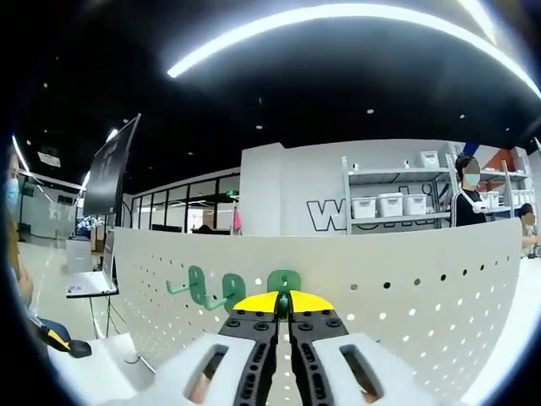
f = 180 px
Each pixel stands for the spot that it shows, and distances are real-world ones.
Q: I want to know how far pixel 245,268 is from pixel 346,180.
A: About 1.97 meters.
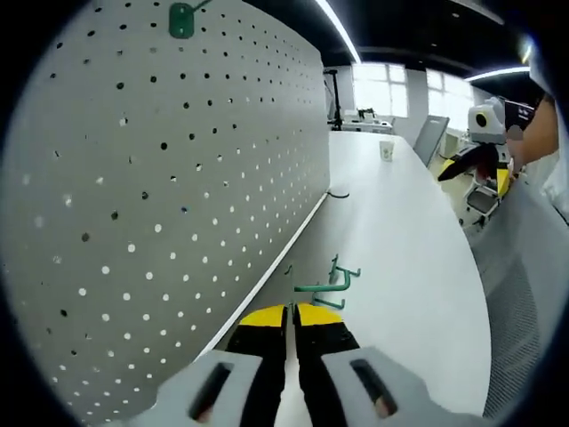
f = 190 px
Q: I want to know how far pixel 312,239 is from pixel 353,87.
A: About 5.87 meters.
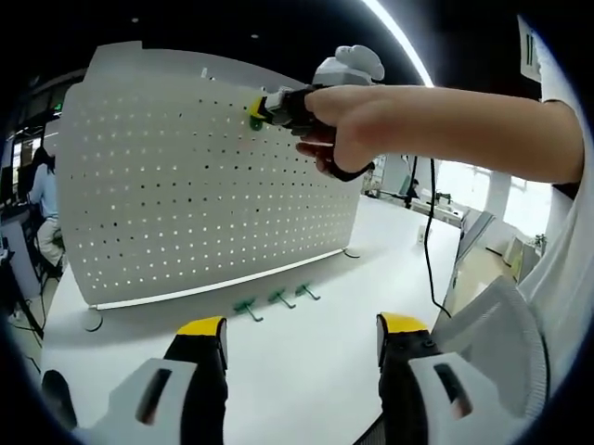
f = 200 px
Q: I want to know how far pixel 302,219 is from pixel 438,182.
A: About 5.62 meters.
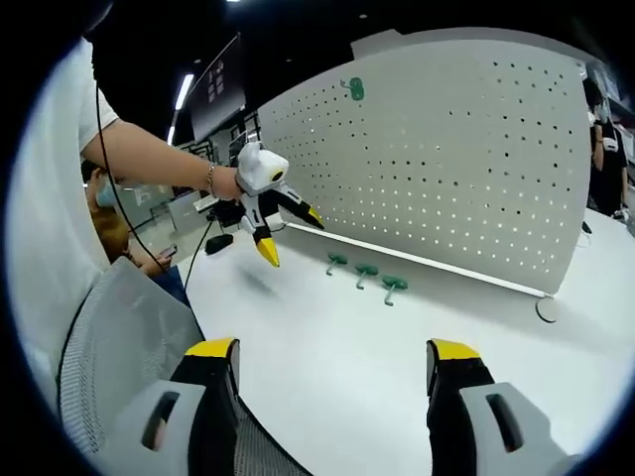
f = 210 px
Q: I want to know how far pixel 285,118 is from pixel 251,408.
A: About 0.55 meters.
